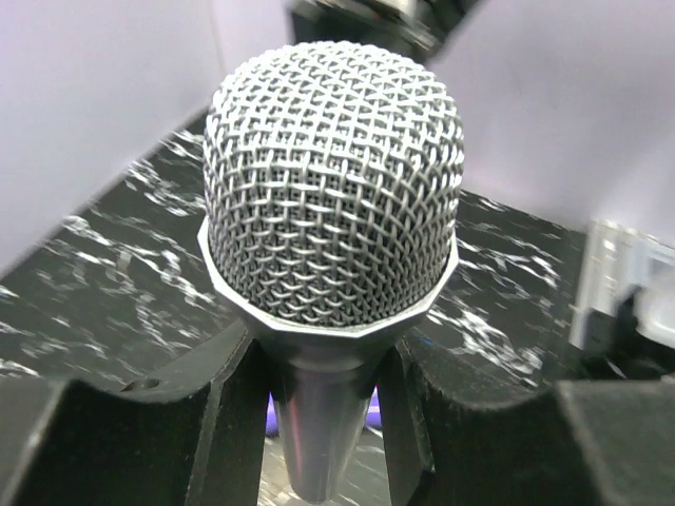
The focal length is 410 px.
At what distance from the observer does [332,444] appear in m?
0.123

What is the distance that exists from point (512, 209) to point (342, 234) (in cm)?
70.1

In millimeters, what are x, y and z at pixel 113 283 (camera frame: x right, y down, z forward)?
(-301, 37, 570)

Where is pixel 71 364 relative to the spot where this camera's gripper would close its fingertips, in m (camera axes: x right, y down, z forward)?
(-0.313, 0.113, 0.349)

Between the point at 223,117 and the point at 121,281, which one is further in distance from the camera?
the point at 121,281

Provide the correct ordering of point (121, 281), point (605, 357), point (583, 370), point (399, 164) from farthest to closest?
point (121, 281) → point (583, 370) → point (605, 357) → point (399, 164)

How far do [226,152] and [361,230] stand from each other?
24 mm

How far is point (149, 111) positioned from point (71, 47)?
16.7 centimetres

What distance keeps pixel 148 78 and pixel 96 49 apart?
0.106 meters

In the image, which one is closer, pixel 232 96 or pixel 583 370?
pixel 232 96

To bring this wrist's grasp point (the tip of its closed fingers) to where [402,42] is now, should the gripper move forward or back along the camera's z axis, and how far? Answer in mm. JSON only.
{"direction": "forward", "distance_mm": 67}

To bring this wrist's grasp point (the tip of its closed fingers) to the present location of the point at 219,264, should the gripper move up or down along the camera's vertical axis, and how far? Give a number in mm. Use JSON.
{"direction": "up", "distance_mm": 17}

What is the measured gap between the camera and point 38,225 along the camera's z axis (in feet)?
1.972

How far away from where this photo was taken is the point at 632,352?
419mm

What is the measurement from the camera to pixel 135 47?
0.636 meters

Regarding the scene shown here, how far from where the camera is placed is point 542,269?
61.9 centimetres

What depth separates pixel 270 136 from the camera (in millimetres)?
62

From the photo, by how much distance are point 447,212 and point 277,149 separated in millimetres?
31

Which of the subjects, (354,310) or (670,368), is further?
(670,368)

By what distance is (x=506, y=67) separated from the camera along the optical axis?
1.909ft

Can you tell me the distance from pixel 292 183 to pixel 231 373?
41mm

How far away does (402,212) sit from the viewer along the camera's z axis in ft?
0.208

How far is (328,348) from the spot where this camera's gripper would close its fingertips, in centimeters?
7.0

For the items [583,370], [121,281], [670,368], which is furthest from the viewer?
[121,281]

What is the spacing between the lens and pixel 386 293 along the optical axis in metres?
0.073

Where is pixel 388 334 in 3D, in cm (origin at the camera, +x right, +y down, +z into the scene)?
(1.1, 1.5, 8.0)

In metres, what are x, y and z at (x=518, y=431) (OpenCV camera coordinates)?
(0.015, 0.014, 0.032)
